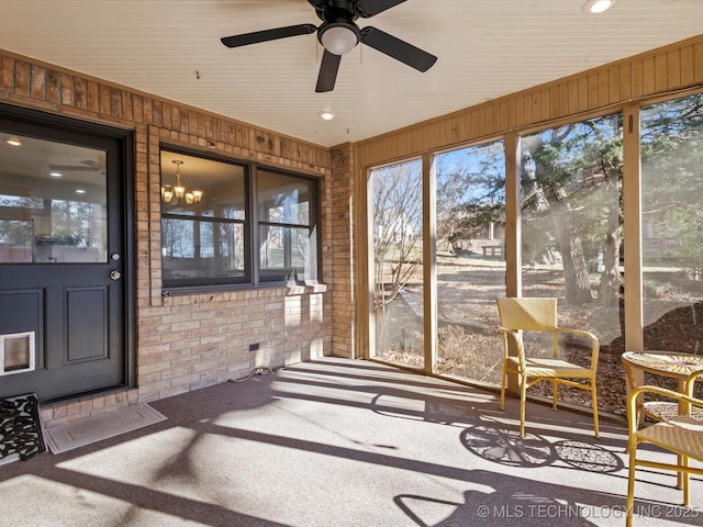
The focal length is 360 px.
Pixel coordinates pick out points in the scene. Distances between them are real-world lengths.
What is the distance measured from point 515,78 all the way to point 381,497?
3079mm

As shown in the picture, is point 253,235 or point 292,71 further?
point 253,235

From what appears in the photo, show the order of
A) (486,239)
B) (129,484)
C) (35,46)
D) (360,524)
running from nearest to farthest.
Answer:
1. (360,524)
2. (129,484)
3. (35,46)
4. (486,239)

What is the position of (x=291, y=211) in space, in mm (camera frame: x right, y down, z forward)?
(-720, -627, 4375)

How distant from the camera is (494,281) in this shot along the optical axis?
11.1 ft

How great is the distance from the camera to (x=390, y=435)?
2484mm

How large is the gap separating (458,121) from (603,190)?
4.65 feet

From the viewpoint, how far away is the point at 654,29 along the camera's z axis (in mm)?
2295

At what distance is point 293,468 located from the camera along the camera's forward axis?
2086 millimetres

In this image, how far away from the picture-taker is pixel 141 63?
262 centimetres

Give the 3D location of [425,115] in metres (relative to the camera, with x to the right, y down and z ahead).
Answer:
(0.74, -1.47, 3.63)

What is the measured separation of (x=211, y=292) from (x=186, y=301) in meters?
0.24

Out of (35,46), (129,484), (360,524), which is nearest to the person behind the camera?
(360,524)

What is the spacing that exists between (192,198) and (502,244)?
2936 mm

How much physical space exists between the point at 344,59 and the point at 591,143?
2.03m

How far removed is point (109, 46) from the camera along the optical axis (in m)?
2.41

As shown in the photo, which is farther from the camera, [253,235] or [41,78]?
[253,235]

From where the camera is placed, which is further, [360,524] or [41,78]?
[41,78]

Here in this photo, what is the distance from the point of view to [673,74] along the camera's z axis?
247 cm

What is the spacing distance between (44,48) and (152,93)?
760mm

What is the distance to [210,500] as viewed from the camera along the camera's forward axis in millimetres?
1800

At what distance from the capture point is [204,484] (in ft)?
6.30

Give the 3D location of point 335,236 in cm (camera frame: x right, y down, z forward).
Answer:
(-20, -34, 458)
